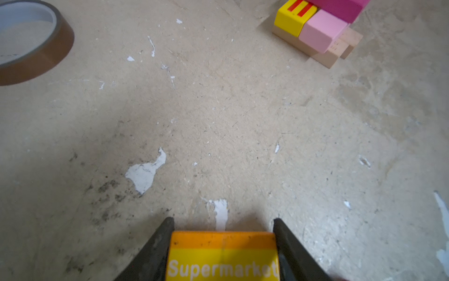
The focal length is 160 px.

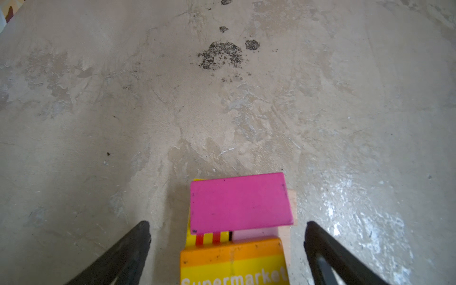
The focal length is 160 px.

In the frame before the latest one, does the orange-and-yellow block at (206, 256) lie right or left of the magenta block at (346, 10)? left
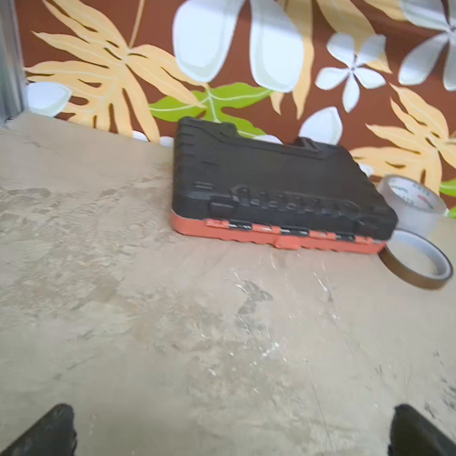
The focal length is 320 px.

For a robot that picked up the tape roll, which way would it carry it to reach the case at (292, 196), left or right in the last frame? left
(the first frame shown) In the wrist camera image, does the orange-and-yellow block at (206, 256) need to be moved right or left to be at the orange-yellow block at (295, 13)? right
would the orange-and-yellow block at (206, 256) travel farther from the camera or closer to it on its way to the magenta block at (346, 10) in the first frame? farther
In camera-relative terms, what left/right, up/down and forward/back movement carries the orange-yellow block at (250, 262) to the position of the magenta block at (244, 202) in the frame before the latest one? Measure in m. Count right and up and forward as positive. -0.002, 0.028, 0.009
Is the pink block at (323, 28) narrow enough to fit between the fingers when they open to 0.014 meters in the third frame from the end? No.
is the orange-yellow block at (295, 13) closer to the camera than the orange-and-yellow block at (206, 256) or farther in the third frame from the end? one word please farther
